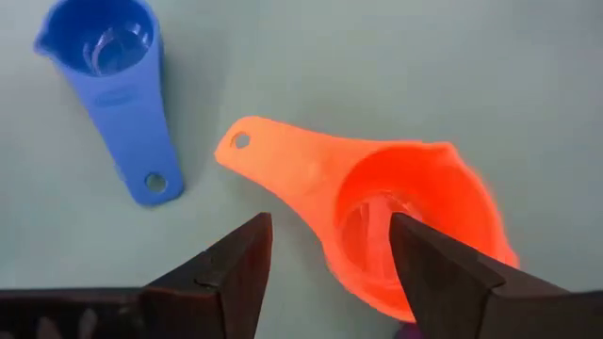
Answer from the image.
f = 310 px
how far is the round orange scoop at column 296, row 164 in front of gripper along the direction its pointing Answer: Around 3 cm
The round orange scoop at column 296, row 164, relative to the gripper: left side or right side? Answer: Left
